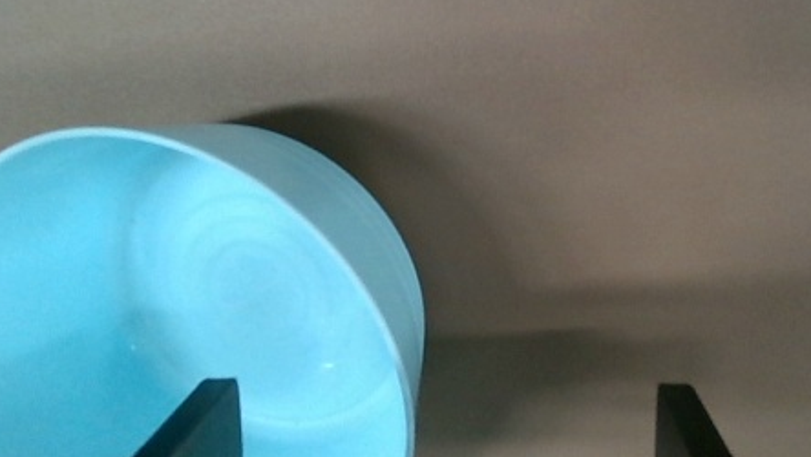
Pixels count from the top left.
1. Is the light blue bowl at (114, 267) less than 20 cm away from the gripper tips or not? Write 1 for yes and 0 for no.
1
